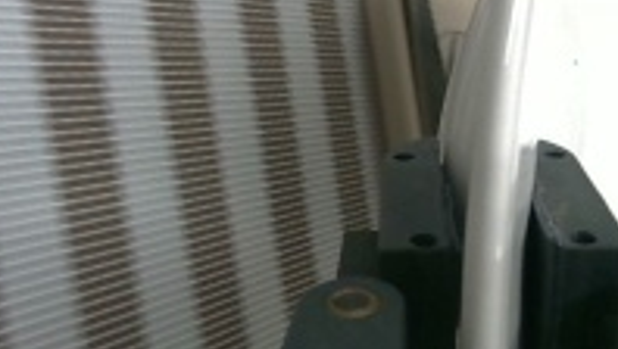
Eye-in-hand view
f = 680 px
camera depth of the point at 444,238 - 0.080m.
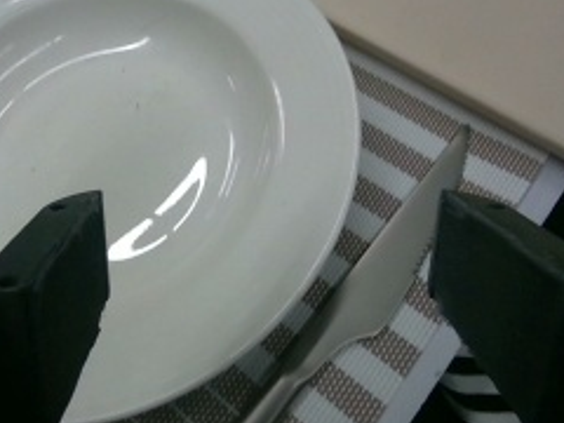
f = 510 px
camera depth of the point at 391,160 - 0.220m.
